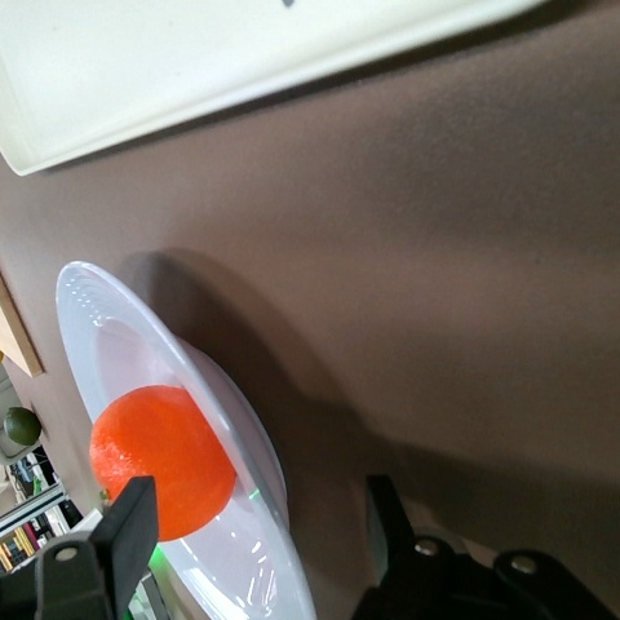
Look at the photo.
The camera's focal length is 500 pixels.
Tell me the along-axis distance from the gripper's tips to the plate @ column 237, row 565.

About 9.0 cm.

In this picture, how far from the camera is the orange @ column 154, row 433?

About 21.6 cm.

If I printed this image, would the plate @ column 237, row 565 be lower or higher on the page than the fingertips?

Lower.

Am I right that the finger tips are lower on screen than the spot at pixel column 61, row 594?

No.

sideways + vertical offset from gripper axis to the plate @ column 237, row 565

1.8 cm to the left, 8.5 cm down.

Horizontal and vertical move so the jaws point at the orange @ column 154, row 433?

4.9 cm to the left, 0.1 cm up.

